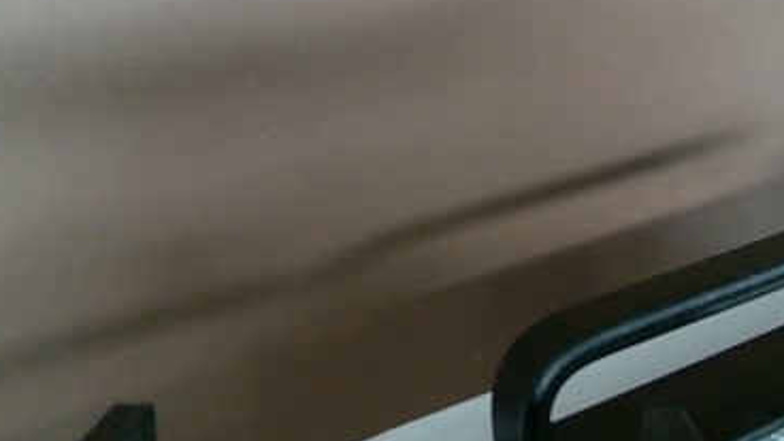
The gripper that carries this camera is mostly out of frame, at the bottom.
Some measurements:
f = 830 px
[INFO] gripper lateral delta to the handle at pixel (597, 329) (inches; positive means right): +1.6
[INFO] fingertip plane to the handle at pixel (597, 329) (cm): 0.8
